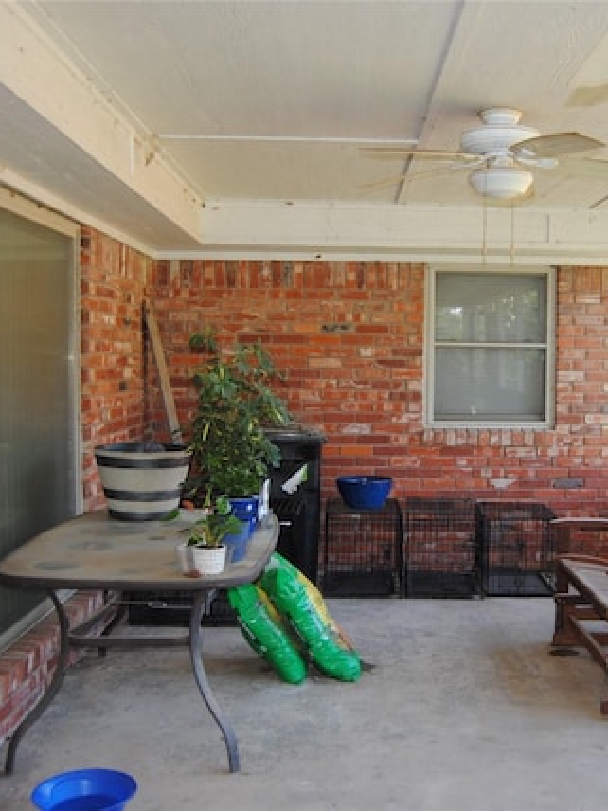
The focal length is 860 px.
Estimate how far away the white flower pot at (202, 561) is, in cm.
278.9
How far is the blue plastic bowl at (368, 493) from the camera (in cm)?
537.1
